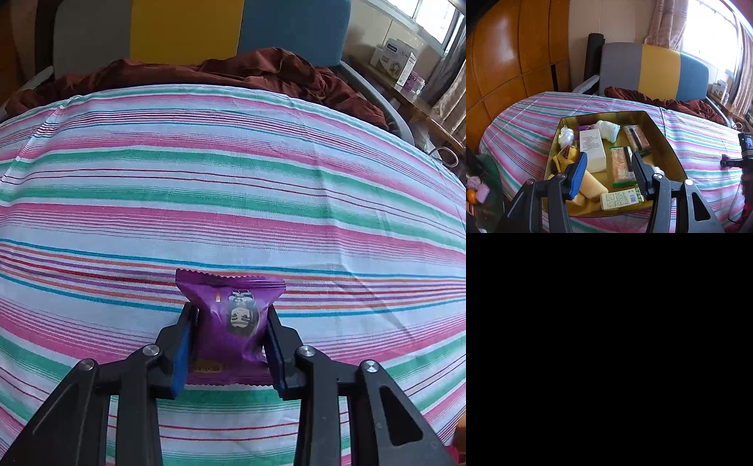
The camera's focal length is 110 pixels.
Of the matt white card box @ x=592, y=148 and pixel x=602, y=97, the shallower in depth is the matt white card box @ x=592, y=148.
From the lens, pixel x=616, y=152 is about 25.6 centimetres away.
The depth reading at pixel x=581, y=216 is 12.1 centimetres.
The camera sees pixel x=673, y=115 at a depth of 43.7 centimetres.
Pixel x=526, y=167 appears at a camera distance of 22.3 centimetres.
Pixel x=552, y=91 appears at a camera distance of 105.8 centimetres.
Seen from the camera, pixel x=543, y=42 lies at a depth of 67.9 centimetres.
